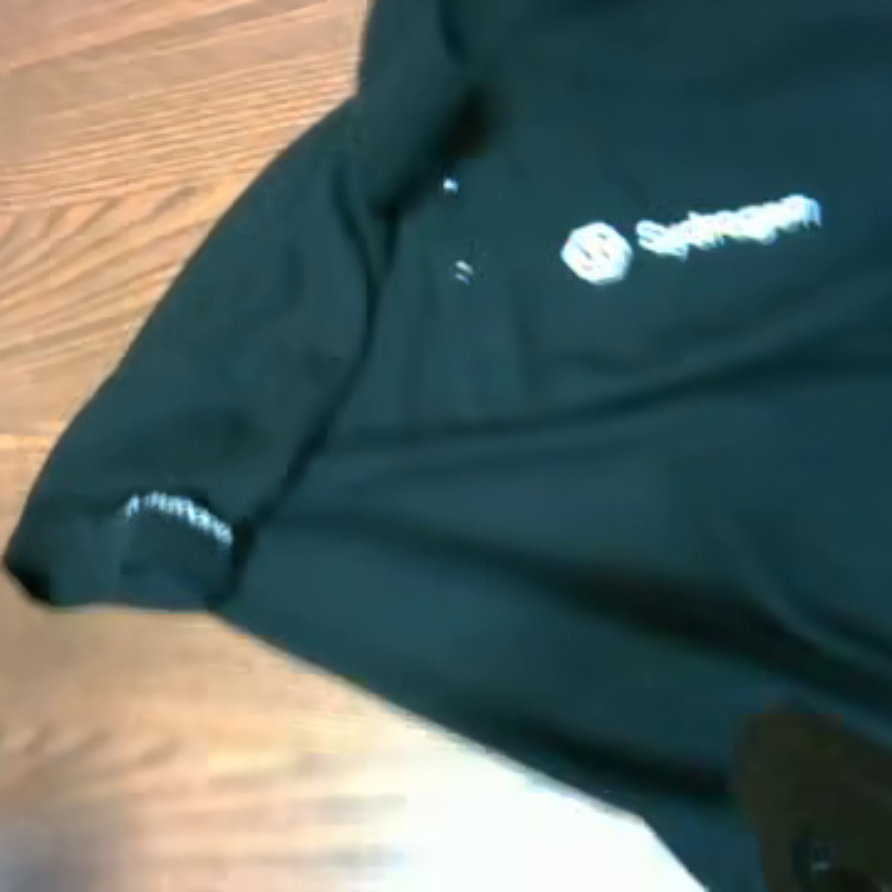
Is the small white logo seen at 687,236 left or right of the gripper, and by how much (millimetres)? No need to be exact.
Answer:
133mm to the right
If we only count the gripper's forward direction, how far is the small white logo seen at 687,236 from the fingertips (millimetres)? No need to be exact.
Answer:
265mm
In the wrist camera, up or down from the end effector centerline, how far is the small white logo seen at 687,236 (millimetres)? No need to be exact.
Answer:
12mm up
